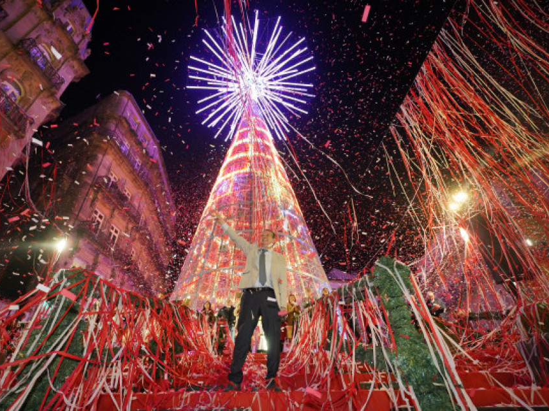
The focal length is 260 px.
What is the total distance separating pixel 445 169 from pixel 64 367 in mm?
11375

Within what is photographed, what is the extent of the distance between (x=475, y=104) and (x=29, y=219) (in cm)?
2070

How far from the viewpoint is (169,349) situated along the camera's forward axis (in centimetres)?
406

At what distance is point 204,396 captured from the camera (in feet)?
8.22

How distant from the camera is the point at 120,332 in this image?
2.48 meters

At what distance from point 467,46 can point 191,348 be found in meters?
7.36

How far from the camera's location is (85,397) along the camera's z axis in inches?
79.9

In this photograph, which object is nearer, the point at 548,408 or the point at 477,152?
the point at 548,408

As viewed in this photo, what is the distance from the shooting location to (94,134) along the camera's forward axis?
17.9m

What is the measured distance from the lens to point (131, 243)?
2087 cm

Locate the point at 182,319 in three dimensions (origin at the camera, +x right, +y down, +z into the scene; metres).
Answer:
(-1.58, 1.93, 4.34)

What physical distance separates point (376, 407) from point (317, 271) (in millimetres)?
5171

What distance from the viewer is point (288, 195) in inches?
344

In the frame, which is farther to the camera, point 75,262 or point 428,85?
point 75,262

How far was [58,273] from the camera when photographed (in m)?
1.87

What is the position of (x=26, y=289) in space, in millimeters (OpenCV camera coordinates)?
(-12885, 4374, 12705)

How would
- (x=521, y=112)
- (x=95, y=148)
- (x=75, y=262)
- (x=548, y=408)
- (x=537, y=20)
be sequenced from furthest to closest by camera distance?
(x=95, y=148) → (x=75, y=262) → (x=521, y=112) → (x=537, y=20) → (x=548, y=408)

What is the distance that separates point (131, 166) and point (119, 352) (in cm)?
2159

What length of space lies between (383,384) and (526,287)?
5306 millimetres

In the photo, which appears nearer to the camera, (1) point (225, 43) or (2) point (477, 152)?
(2) point (477, 152)

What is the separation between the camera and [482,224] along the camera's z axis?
6.43 metres

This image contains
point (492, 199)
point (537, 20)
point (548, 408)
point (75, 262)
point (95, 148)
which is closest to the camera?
point (548, 408)

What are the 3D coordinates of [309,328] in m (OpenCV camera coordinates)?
(0.62, 2.29, 4.97)
